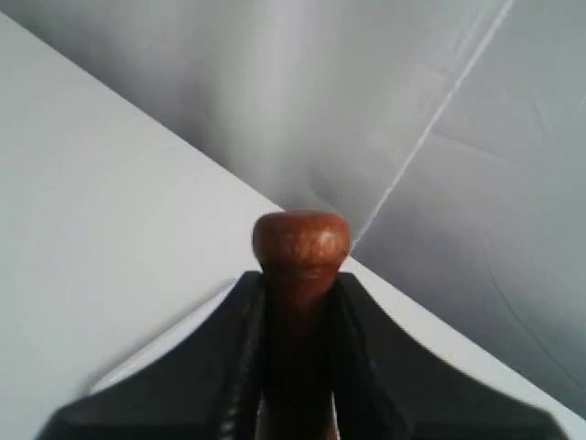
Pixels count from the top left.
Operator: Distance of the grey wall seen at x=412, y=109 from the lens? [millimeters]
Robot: The camera is 508 millimeters from the grey wall seen at x=412, y=109.
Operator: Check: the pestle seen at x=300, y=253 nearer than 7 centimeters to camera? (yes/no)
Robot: no
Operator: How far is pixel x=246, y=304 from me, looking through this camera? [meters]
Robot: Estimated at 0.096 meters.
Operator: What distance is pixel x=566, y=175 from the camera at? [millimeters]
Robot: It's roughly 453 millimeters from the lens.
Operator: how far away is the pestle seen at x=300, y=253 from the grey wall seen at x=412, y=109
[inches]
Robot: Roughly 17.3 inches.
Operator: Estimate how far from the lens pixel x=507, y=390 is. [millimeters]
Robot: 435 millimeters from the camera.
